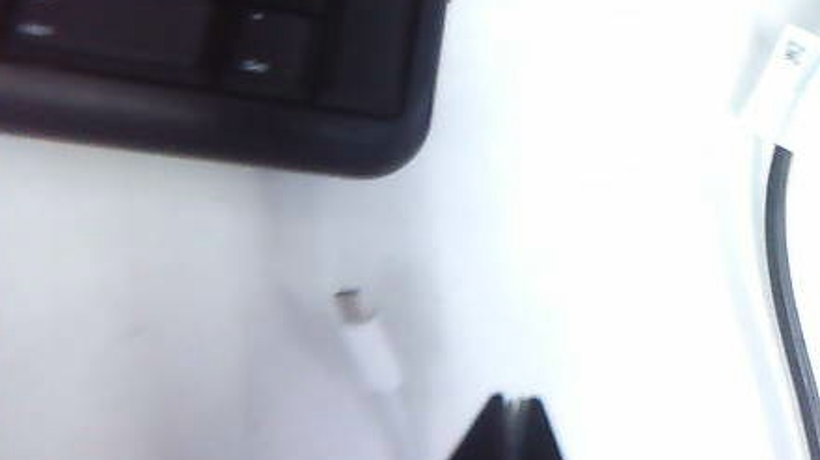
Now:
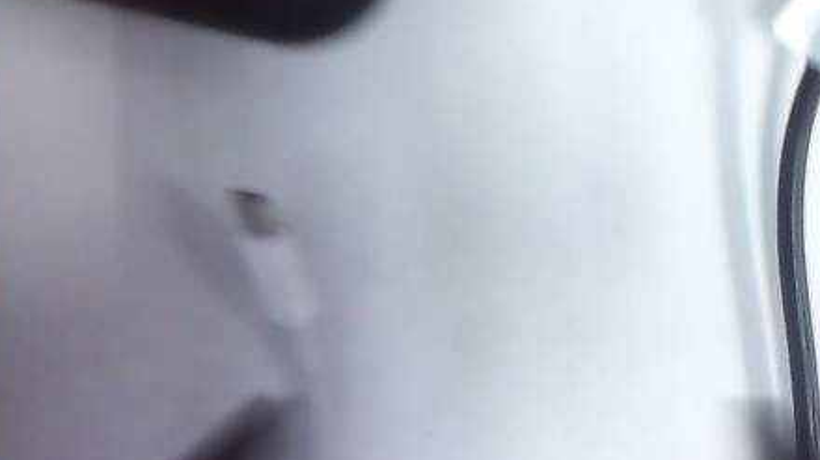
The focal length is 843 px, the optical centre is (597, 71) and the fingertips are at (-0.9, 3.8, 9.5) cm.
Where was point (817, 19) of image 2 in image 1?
[776, 111]
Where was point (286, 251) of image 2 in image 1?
[377, 333]
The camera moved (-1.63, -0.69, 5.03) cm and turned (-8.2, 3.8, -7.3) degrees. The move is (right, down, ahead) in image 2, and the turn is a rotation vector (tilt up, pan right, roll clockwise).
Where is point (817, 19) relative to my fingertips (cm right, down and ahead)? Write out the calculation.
Match in image 1: (776, 111)
Lens distortion: small
Corrected for the turn = (776, 111) rotated by (8.2, -3.8, 7.3) degrees = (720, 9)
Disparity in x = 720 - 817 = -97 px
Pixels from centre = 720 - 597 = 123 px
Depth = (focal length * move right - pixels from centre * move ahead) / disparity = (843 * (-1.63) - 123 * 5.03) / (-97) = (-1374.09 - 618.69) / (-97) = -1992.78 / (-97) = 20.5 cm
Right of the camera = (x - centre x) * depth / focal length = (817 - 597) * 20.5 / 843 = 5.3 cm
Down from the camera = (y - centre y) * depth / focal length = (19 - 71) * 20.5 / 843 = -1.3 cm
Offset = (right, down, depth) - fingertips = (5.3, -1.3, 20.5) - (-0.9, 3.8, 9.5) = (6.2, -5.1, 11.0) cm
Would the fingertips close on that exact spot? no
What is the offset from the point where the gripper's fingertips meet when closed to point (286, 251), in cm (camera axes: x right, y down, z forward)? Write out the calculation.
Match in image 1: (377, 333)
Lens distortion: small
Corrected for the turn = (377, 333) rotated by (8.2, -3.8, 7.3) degrees = (300, 177)
Disparity in y = 177 - 251 = -74 px
Pixels from centre = 177 - 71 = 106 px
Depth = (focal length * move down - pixels from centre * move ahead) / disparity = (843 * (-0.69) - 106 * 5.03) / (-74) = (-581.67 - 533.18) / (-74) = -1114.85 / (-74) = 15.1 cm
Right of the camera = (x - centre x) * depth / focal length = (286 - 597) * 15.1 / 843 = -5.6 cm
Down from the camera = (y - centre y) * depth / focal length = (251 - 71) * 15.1 / 843 = 3.2 cm
Offset = (right, down, depth) - fingertips = (-5.6, 3.2, 15.1) - (-0.9, 3.8, 9.5) = (-4.7, -0.6, 5.6) cm
Would the fingertips close on that exact spot? no
